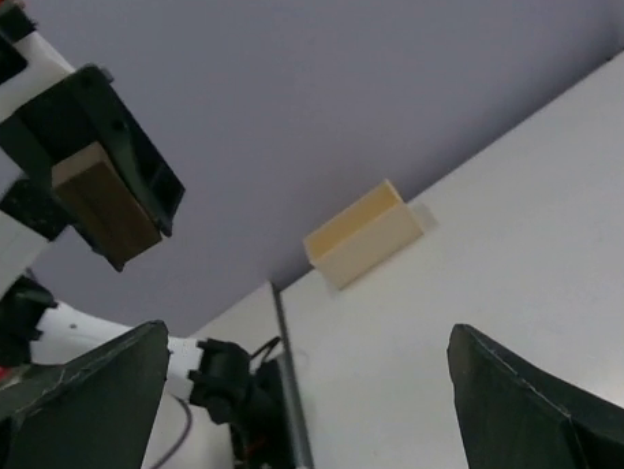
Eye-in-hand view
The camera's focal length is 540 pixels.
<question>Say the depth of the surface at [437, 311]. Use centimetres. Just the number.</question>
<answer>70</answer>
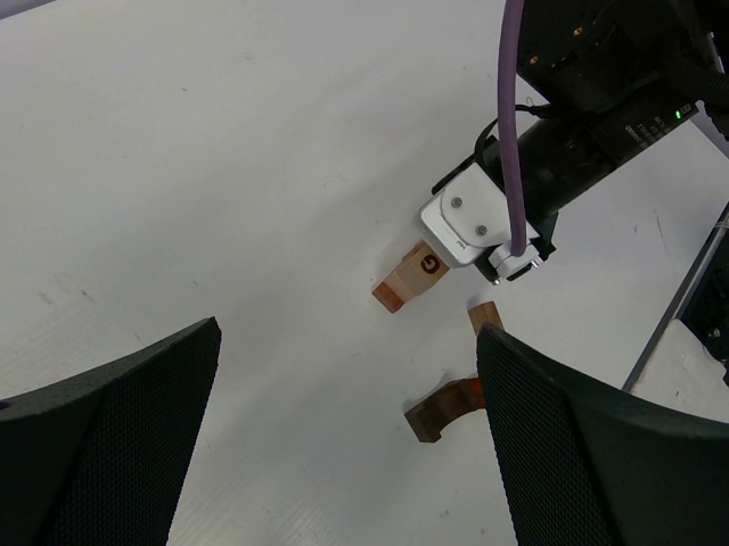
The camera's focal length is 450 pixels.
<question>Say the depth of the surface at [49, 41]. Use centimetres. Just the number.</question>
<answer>42</answer>
